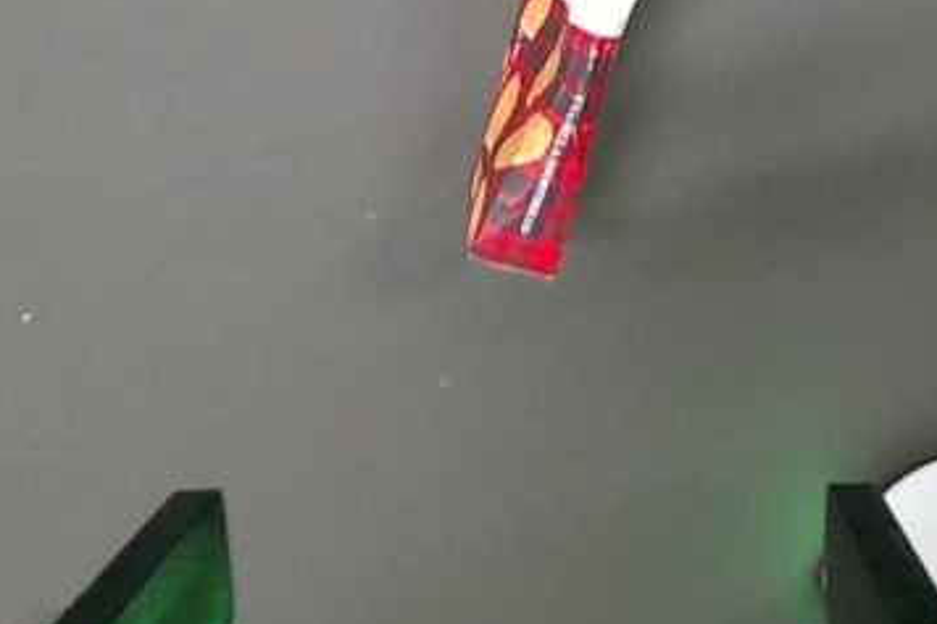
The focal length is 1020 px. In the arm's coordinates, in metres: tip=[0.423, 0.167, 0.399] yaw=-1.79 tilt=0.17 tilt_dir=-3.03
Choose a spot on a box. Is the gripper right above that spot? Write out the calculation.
Box: at (580, 38)
Where the gripper would land: (523, 41)
Gap right in the image: about 0.024 m
Gap up in the image: about 0.017 m
Image right, in the arm's axes = (cos(yaw), sin(yaw)) = (cos(-1.79), sin(-1.79)) = (-0.217, -0.976)
Image up, in the arm's axes = (-sin(yaw), cos(yaw)) = (0.976, -0.217)
Move = gap right * image right + gap up * image up = 0.024 * (-0.217, -0.976) + 0.017 * (0.976, -0.217) = (0.011, -0.027) m
Goal = tip + move = (0.423, 0.167) + (0.011, -0.027) = (0.434, 0.140) m
Distance to move = sqrt(0.011^2 + (-0.027)^2) = 0.029 m
Lined up (within 0.02 m)? 0.029 >= 0.02, so no
